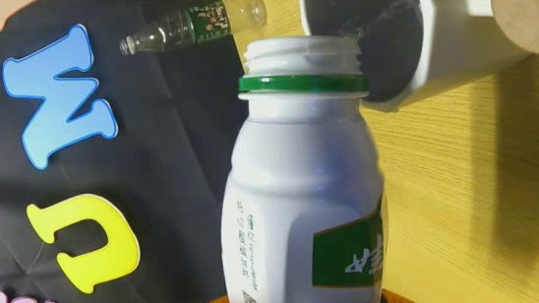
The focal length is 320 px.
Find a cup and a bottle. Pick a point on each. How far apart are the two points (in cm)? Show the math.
Cup: pixel (439, 25), depth ≈ 7.8 cm
Bottle: pixel (303, 236), depth ≈ 8.3 cm
Offset in the image plane ≈ 7.8 cm
Depth offset = 8.3 - 7.8 = 0.5 cm
Straight-line distance = √(offset in the image plane² + depth offset²) = √(7.8² + 0.5²) = 7.8 cm
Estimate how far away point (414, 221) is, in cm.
30.0
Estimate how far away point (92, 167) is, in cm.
66.0
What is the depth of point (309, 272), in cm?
8.5
